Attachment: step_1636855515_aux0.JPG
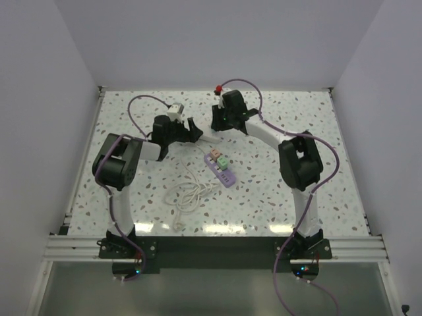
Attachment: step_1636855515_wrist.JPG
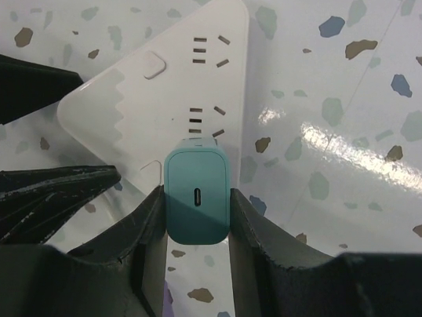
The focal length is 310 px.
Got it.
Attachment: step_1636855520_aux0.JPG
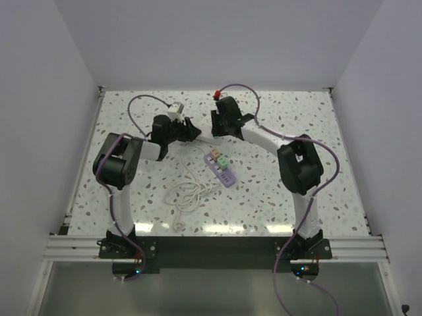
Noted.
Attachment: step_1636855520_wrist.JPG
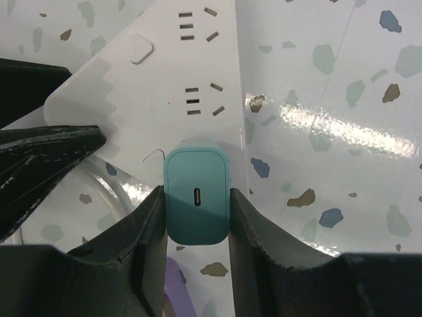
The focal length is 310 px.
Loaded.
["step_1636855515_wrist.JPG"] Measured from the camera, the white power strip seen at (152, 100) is 18.5 centimeters away.
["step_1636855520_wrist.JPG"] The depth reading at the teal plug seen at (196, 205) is 13.0 centimeters.
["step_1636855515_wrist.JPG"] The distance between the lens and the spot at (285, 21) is 20.4 centimeters.
